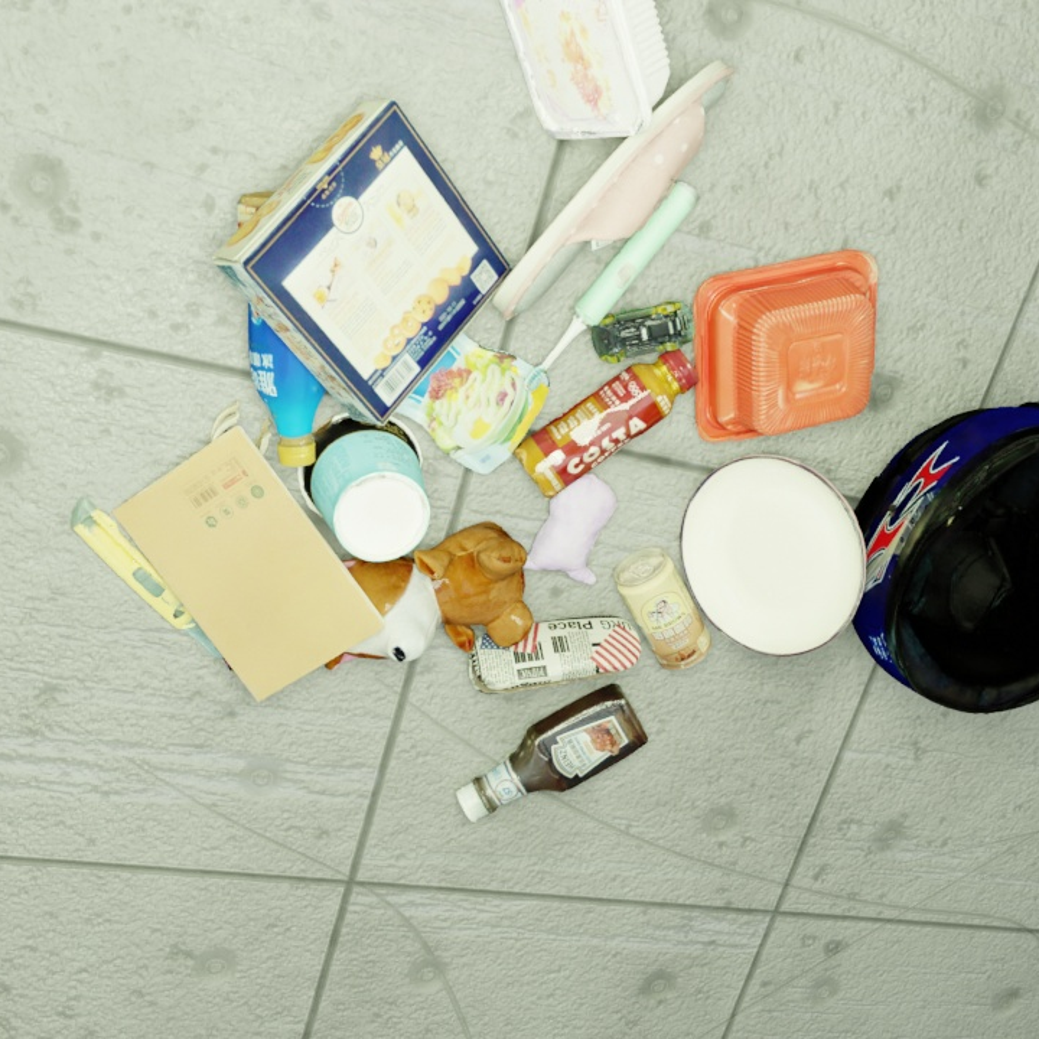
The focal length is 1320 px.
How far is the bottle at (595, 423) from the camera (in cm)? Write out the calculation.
Edge pixels: (528, 475), (691, 362)
Real span ≈ 17.7 cm
Apparent span = √((691 - 528)² + (475 - 362)²) = 198 px
Distance = focal length · real span / apparent span = 1320 · 17.7 / 198 = 118.0 cm
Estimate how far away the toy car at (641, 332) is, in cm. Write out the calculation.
Edge pixels: (592, 343), (692, 320)
Real span ≈ 9.1 cm
Apparent span = √((692 - 592)² + (343 - 320)²) = 103 px
Distance = focal length · real span / apparent span = 1320 · 9.1 / 103 = 116.6 cm
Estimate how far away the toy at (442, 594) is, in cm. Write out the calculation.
Edge pixels: (329, 661), (529, 632)
Real span ≈ 18.0 cm
Apparent span = √((529 - 329)² + (661 - 632)²) = 202 px
Distance = focal length · real span / apparent span = 1320 · 18.0 / 202 = 117.6 cm
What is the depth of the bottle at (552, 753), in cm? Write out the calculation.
Edge pixels: (460, 810), (633, 708)
Real span ≈ 20.0 cm
Apparent span = √((633 - 460)² + (810 - 708)²) = 201 px
Distance = focal length · real span / apparent span = 1320 · 20.0 / 201 = 131.3 cm
